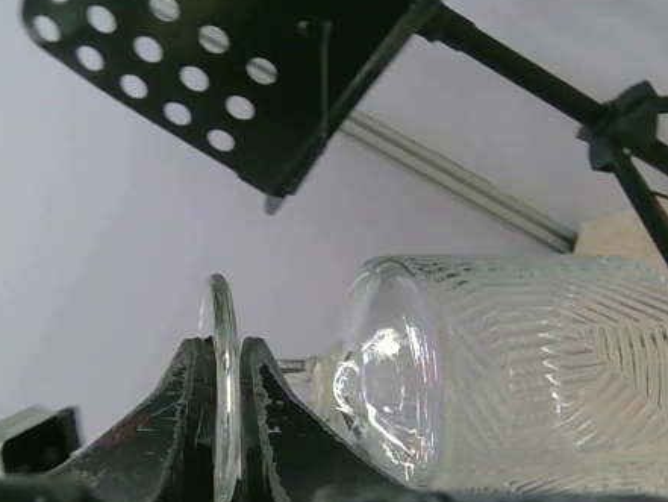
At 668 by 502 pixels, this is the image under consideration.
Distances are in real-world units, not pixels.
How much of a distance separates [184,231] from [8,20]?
354 mm

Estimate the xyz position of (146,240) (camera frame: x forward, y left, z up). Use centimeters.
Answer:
(80.1, 23.7, 1.3)

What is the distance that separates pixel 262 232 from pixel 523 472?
2.350 feet

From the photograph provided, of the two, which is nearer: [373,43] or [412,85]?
[373,43]

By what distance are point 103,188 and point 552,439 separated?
2.386 ft

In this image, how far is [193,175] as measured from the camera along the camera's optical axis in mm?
841

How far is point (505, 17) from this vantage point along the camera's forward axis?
689mm

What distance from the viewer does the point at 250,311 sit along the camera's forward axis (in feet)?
2.730

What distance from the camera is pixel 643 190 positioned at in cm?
49.9

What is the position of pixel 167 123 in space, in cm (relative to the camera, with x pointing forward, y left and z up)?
(55.5, 14.5, 11.0)

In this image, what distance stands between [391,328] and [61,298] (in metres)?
0.669

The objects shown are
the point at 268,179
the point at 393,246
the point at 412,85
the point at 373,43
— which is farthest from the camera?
the point at 393,246

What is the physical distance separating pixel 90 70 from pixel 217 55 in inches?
4.89

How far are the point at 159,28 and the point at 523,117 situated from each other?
0.488m

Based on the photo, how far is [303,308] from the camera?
2.816 feet

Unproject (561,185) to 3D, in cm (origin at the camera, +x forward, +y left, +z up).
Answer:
(91.4, -29.6, 8.6)

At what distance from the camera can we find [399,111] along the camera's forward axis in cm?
89.2

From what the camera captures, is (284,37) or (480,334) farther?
(284,37)

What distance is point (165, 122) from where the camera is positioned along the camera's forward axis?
0.556 metres

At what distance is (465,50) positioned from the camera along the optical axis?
479mm

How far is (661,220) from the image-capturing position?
49.9 cm

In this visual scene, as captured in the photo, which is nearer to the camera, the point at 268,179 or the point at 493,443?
the point at 493,443

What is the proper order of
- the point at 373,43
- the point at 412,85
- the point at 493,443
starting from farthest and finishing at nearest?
the point at 412,85
the point at 373,43
the point at 493,443
